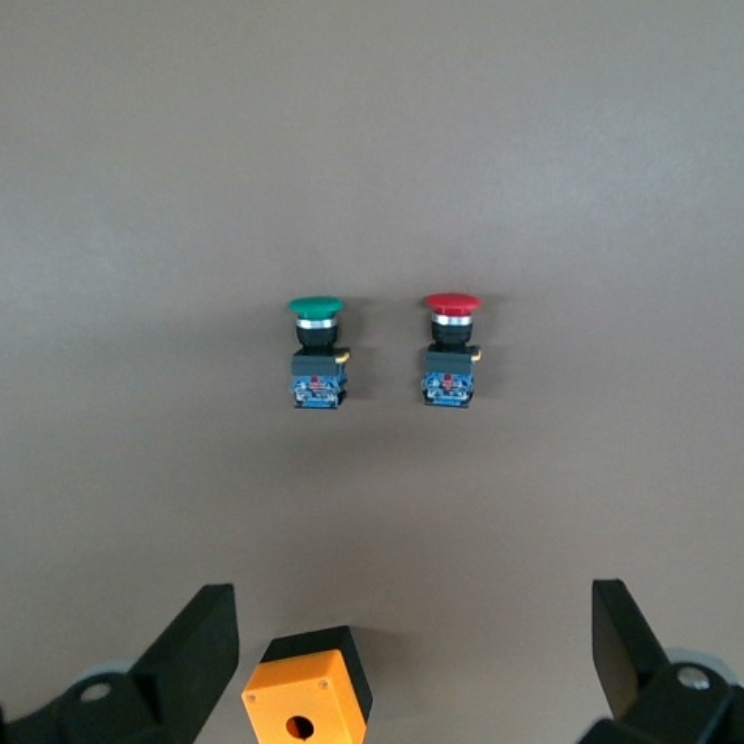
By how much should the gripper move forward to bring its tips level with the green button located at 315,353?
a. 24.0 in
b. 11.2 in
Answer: b.
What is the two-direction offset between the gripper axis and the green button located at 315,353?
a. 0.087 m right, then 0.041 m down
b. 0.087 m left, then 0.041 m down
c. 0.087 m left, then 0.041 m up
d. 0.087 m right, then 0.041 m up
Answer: c.
